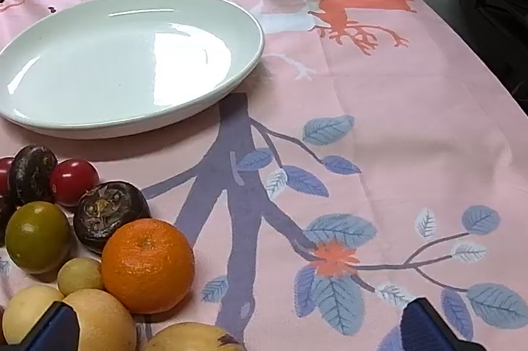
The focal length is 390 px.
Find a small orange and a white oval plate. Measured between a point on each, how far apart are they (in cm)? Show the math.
Small orange: pixel (146, 260), depth ~ 17.0 cm
White oval plate: pixel (139, 61), depth ~ 34.1 cm
Gap in the image plane ~ 16.3 cm
Depth gap = 34.1 - 17.0 = 17.1 cm
Distance = sqrt(gap in the image plane**2 + depth gap**2) = sqrt(16.3**2 + 17.1**2) = 23.6 cm
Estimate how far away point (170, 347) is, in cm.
15.0
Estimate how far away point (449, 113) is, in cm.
29.2
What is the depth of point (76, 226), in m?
0.202
